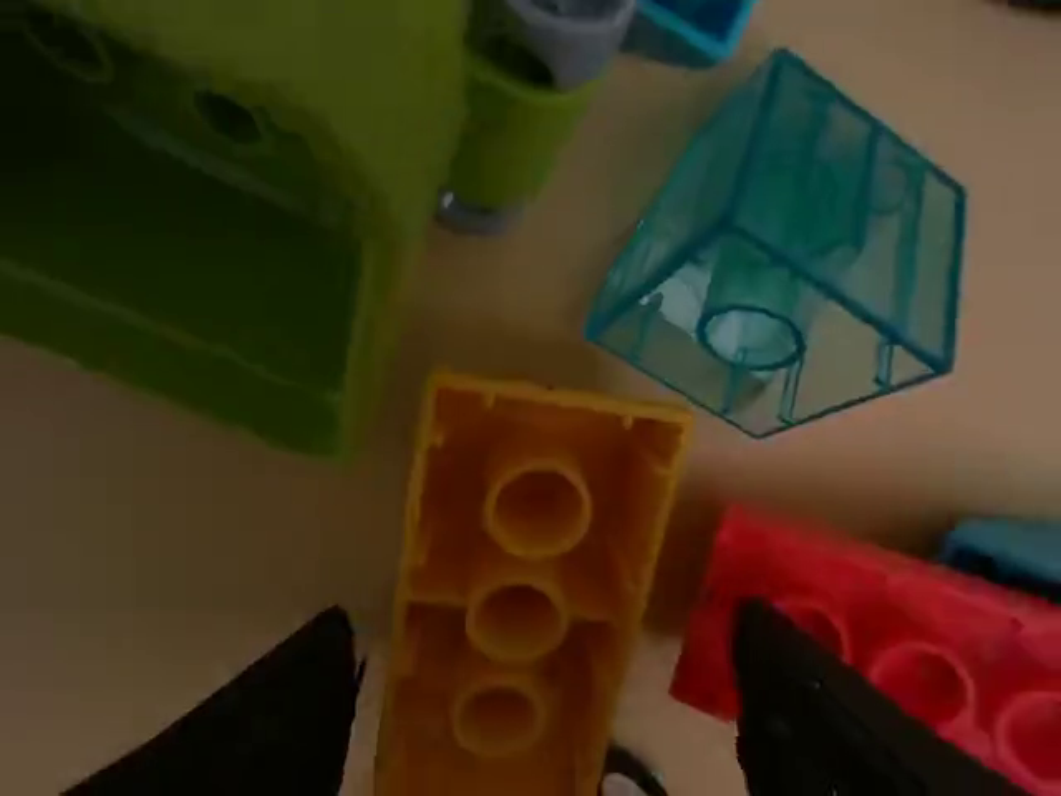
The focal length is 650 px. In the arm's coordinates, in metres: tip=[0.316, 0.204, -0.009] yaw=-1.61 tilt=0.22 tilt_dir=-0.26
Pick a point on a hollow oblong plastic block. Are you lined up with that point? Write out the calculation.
Hollow oblong plastic block: at (516, 621)
Where the gripper would land: (548, 639)
Offset right in the picture ≈ -0.004 m
Offset up in the picture ≈ 0.009 m
Picture right, in the arm's axes = (cos(yaw), sin(yaw)) = (cos(-1.61), sin(-1.61)) = (-0.039, -0.999)
Picture up, in the arm's axes = (-sin(yaw), cos(yaw)) = (0.999, -0.039)
Move = offset right × picture right + offset up × picture up = -0.004 × (-0.039, -0.999) + 0.009 × (0.999, -0.039) = (0.009, 0.004) m
New position = tip + move = (0.316, 0.204) + (0.009, 0.004) = (0.325, 0.208) m
Distance to move = √(0.009² + 0.004²) = 0.010 m
Lined up (within 0.02 m)? 0.010 < 0.02, so yes
